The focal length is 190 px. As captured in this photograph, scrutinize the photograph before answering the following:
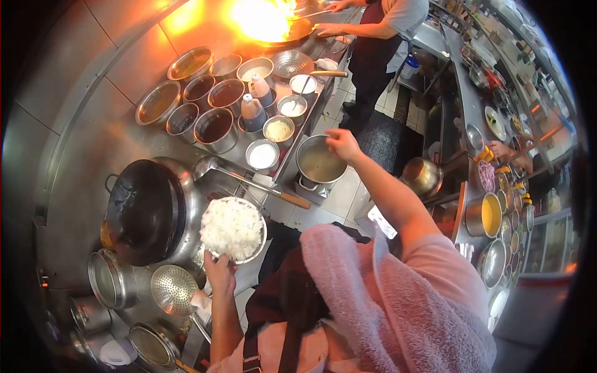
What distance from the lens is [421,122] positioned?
160.2 centimetres

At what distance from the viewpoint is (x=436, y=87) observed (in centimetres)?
147.2

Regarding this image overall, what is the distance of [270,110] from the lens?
0.799 meters

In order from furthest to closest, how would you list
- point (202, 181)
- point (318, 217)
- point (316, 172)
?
point (318, 217) > point (316, 172) > point (202, 181)

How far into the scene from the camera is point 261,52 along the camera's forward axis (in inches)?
35.02

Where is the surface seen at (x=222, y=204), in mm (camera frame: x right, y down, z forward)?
(-177, 39, 444)

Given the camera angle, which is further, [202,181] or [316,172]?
[316,172]

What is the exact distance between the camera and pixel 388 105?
68.93 inches

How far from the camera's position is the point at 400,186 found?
0.387m

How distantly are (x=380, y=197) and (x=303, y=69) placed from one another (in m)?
0.861

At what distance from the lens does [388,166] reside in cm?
155.6

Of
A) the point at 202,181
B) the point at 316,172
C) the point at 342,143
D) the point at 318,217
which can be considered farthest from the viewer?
the point at 318,217

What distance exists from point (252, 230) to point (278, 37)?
3.608 ft

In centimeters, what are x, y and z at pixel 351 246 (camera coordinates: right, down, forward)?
(9.4, 9.6, 29.8)

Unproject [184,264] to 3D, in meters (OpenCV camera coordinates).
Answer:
(-0.473, 0.328, 0.679)

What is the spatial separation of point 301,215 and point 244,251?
1.071 meters

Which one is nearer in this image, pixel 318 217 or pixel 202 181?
pixel 202 181

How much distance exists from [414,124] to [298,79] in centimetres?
159.4

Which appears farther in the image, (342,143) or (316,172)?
(316,172)

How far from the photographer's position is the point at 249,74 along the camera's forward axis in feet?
2.609

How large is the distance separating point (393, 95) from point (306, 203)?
191.9 centimetres

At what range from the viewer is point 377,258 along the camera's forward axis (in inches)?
10.42

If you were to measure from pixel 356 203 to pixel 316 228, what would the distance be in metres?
1.258
